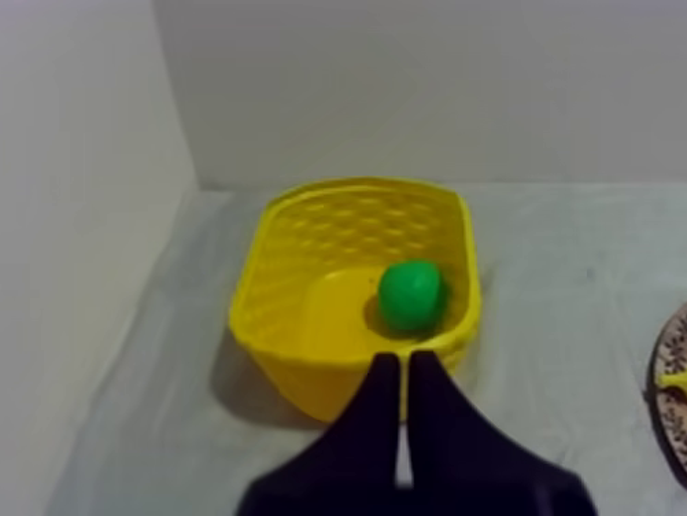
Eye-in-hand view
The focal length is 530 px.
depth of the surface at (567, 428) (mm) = 405
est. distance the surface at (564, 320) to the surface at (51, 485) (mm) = 529
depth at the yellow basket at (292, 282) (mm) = 541
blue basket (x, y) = blue basket not found
